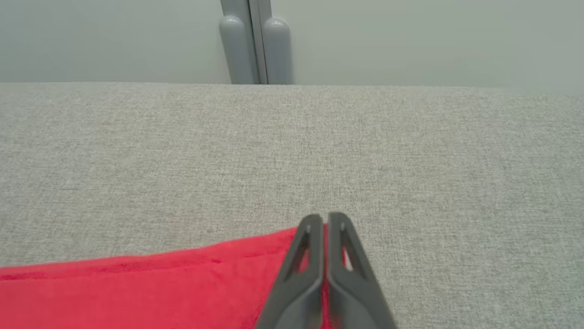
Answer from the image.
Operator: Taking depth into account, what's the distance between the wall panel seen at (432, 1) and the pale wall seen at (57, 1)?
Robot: I get 54.4 centimeters.
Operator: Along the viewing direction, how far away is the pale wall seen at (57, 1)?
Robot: The pale wall seen at (57, 1) sits about 57.7 centimeters away.
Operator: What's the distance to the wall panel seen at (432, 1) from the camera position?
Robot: 50.4 centimeters.
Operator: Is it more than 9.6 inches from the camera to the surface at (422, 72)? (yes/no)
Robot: Yes
